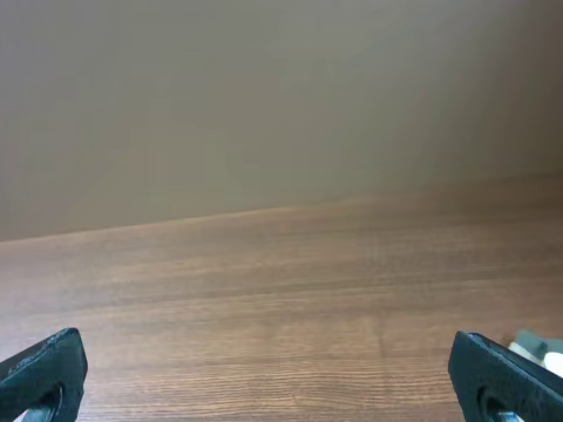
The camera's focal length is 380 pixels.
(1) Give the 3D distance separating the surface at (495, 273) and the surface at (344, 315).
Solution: 16.4 centimeters
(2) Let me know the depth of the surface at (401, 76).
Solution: 51.5 centimeters
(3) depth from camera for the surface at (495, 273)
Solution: 39.0 centimeters
